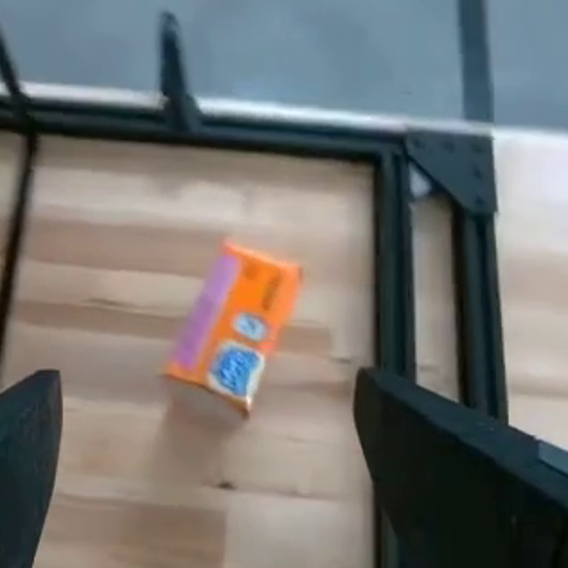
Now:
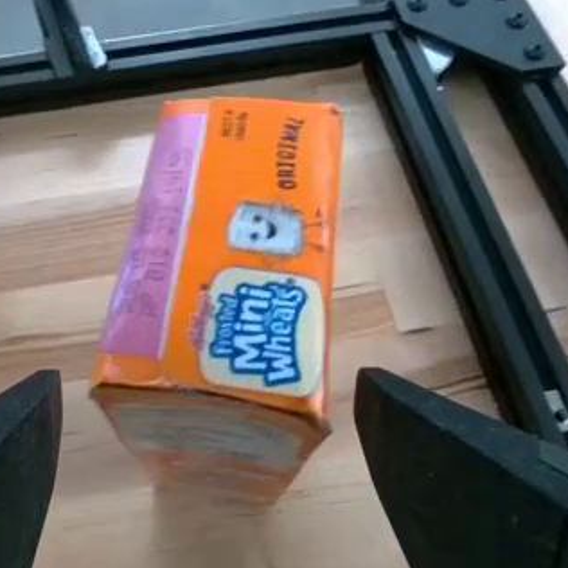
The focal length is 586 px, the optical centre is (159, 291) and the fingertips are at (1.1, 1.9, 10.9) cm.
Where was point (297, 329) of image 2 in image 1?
[250, 375]
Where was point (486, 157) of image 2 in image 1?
[431, 254]
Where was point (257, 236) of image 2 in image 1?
[245, 328]
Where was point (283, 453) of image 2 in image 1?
[234, 419]
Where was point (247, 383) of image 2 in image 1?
[224, 390]
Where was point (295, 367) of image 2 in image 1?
[245, 389]
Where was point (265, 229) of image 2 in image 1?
[249, 326]
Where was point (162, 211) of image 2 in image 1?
[208, 304]
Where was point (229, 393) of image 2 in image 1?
[216, 392]
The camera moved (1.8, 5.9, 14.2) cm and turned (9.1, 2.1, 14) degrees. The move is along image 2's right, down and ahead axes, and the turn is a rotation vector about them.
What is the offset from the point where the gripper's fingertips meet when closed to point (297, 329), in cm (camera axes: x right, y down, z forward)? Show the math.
Same point in image 1: (250, 375)
Lens distortion: small
Without the rotation = (250, 375) rotated by (-9.1, -2.1, -14) degrees = (261, 448)
Parallax in y = 448 - 329 = 119 px
Pixels from centre = 448 - 291 = 157 px
Depth = (focal length * move down - pixels from centre * move ahead) / parallax = (586 * 5.9 - 157 * 14.2) / 119 = (3457.4 - 2229.4) / 119 = 1228 / 119 = 10.3 cm
Right of the camera = (x - centre x) * depth / focal length = (297 - 159) * 10.3 / 586 = 2.4 cm
Down from the camera = (y - centre y) * depth / focal length = (329 - 291) * 10.3 / 586 = 0.7 cm
Offset = (right, down, depth) - fingertips = (2.4, 0.7, 10.3) - (1.1, 1.9, 10.9) = (1.3, -1.2, -0.6) cm
Between the fingers? maybe
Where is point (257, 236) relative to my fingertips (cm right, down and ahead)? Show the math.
Same point in image 1: (245, 328)
Lens distortion: small
Without the rotation = (245, 328) rotated by (-9.1, -2.1, -14) degrees = (243, 402)
Parallax in y = 402 - 236 = 166 px
Pixels from centre = 402 - 291 = 111 px
Depth = (focal length * move down - pixels from centre * move ahead) / parallax = (586 * 5.9 - 111 * 14.2) / 166 = (3457.4 - 1576.2) / 166 = 1881.2 / 166 = 11.3 cm
Right of the camera = (x - centre x) * depth / focal length = (257 - 159) * 11.3 / 586 = 1.9 cm
Down from the camera = (y - centre y) * depth / focal length = (236 - 291) * 11.3 / 586 = -1.1 cm
Offset = (right, down, depth) - fingertips = (1.9, -1.1, 11.3) - (1.1, 1.9, 10.9) = (0.8, -3.0, 0.4) cm
Between the fingers? no
